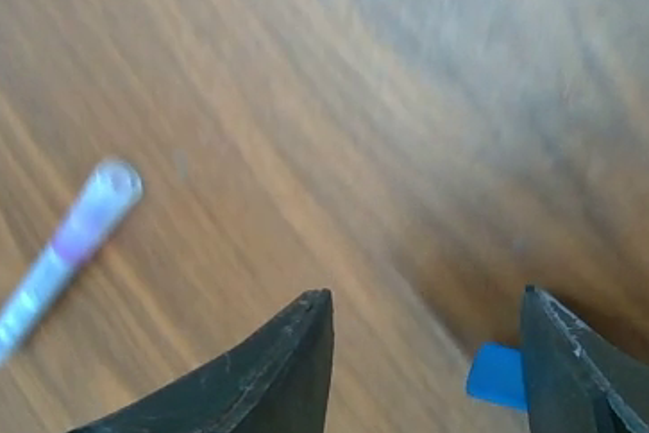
(1) what's the side-to-side gap from the fingers to the white pen
(a) left: 9.1 centimetres
(b) right: 9.1 centimetres
Solution: (a) left: 9.1 centimetres
(2) In this picture, how far from the camera is the white pen?
(a) 83.7 centimetres
(b) 52.2 centimetres
(c) 32.6 centimetres
(d) 20.3 centimetres
Solution: (d) 20.3 centimetres
